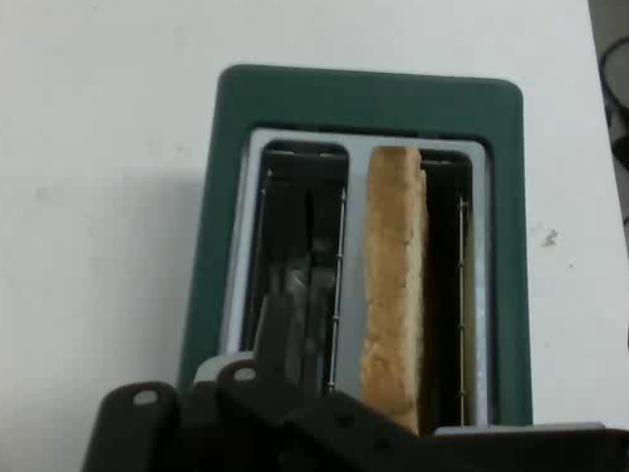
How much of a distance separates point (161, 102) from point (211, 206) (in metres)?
0.212

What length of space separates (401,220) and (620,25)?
1117mm

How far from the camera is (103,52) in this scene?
51.3 centimetres

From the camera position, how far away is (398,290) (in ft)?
0.793

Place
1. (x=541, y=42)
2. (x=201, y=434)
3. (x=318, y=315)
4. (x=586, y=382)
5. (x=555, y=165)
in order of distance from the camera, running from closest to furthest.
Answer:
(x=201, y=434) < (x=318, y=315) < (x=586, y=382) < (x=555, y=165) < (x=541, y=42)

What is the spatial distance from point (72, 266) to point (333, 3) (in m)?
0.250

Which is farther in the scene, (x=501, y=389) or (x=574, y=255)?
(x=574, y=255)

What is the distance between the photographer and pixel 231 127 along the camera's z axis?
32.0 cm

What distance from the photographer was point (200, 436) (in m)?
0.132

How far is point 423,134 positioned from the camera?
312 mm

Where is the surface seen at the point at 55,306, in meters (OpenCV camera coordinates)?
(-0.149, 0.041, 0.445)

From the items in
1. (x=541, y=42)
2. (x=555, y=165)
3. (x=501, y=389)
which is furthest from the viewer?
(x=541, y=42)

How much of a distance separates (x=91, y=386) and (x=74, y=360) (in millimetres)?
18

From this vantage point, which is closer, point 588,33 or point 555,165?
point 555,165

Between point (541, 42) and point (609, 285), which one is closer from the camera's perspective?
point (609, 285)

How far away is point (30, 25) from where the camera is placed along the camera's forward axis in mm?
523

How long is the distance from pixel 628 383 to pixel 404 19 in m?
0.276

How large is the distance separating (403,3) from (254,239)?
11.46 inches

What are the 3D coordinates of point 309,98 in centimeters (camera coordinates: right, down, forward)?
(-0.2, -5.8, 32.1)

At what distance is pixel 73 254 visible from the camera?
0.457m

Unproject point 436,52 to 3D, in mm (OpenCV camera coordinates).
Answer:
(83, -125, 511)

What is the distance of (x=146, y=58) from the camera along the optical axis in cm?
51.1

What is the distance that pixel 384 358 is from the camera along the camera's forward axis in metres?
0.224
